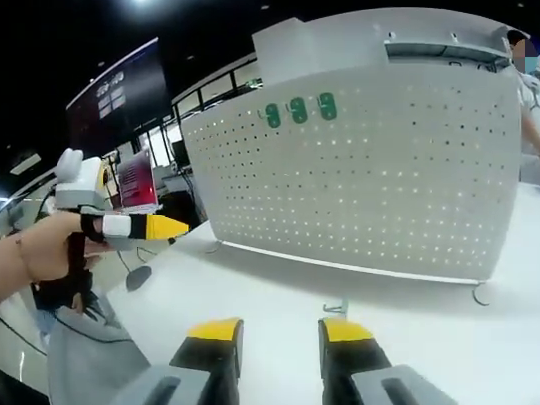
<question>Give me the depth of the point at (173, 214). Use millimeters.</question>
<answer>Around 2753 mm.</answer>
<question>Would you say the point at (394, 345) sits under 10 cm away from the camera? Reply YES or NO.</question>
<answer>NO.</answer>
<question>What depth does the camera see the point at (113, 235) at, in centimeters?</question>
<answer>Around 18.3 cm.</answer>
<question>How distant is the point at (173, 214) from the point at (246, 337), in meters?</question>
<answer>Around 2.784 m.</answer>
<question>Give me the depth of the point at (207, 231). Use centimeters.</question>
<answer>Around 73.9 cm.</answer>
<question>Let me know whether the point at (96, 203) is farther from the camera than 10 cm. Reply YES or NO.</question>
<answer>YES.</answer>
